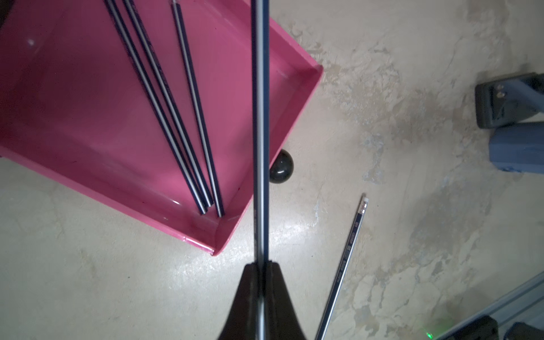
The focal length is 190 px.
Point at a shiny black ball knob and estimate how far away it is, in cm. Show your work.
Position in the image: (282, 168)
Edge pixels: (274, 183), (290, 155)
Size in the image = sqrt((290 - 274)^2 + (183 - 155)^2) = 32 px
Real size: about 2.6 cm
Depth = focal length * real size / size in the image = 190 * 2.6 / 32 = 15.4 cm
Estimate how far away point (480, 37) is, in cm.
24.4
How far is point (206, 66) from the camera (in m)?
0.169
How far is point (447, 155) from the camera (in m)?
0.249
